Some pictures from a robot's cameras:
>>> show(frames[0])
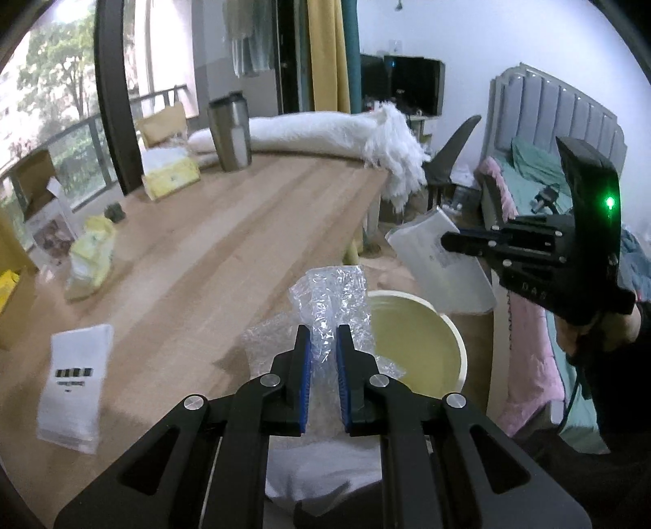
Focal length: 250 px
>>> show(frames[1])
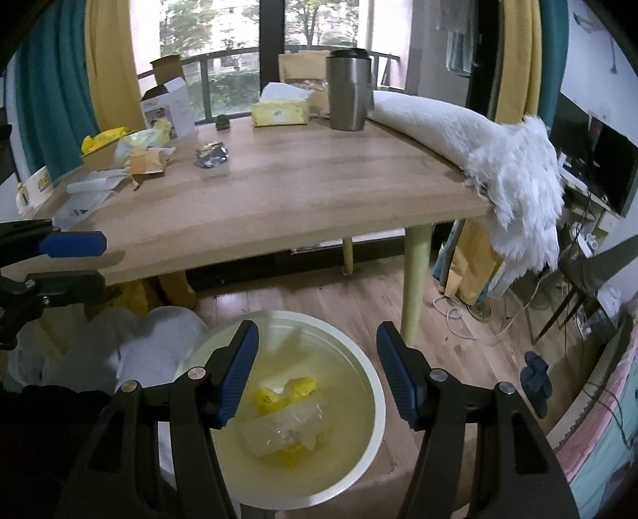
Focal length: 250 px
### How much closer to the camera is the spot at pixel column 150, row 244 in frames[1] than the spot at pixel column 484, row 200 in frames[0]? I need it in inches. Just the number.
52.1

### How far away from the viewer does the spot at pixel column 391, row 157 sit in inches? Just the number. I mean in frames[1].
12.5

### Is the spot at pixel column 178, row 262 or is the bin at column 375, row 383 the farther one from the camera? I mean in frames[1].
bin at column 375, row 383

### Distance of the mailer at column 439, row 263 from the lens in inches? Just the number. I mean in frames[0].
8.7

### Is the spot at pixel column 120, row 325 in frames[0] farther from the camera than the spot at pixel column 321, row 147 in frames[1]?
No.

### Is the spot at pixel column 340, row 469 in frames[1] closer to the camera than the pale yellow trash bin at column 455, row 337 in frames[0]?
Yes.

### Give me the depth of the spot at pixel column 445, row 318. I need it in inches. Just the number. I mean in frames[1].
36.8

